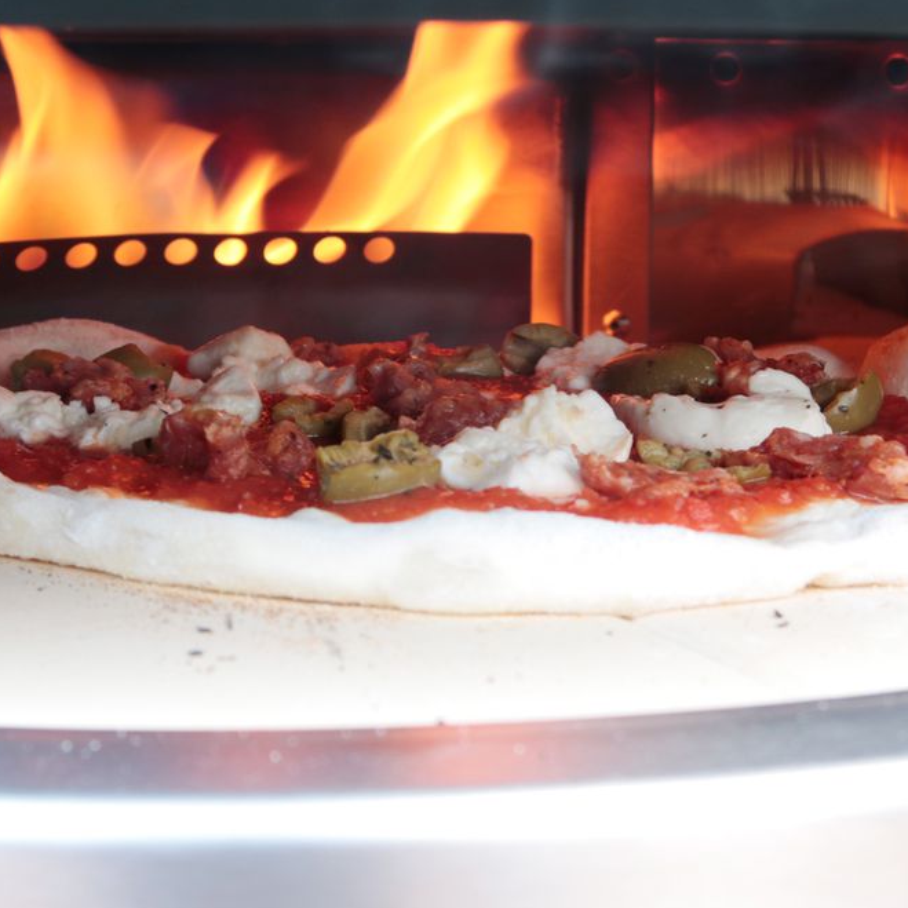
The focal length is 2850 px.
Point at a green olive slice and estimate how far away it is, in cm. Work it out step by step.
Location: (374, 467)
Edge pixels: (318, 476), (438, 459)
Size in pixels = √((438 − 318)² + (476 − 459)²) = 121 px
Actual size ≈ 2.3 cm
Distance from the camera = focal length × actual size ÷ size in pixels = 2850 × 2.3 ÷ 121 = 54.2 cm
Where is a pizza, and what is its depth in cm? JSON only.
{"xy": [467, 465], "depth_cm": 54.3}
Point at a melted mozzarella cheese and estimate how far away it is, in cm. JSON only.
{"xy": [64, 419], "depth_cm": 59.3}
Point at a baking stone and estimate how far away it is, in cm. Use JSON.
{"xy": [101, 646], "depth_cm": 48.1}
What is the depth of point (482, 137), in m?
0.737
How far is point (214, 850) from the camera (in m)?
0.407
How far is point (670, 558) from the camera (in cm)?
50.1
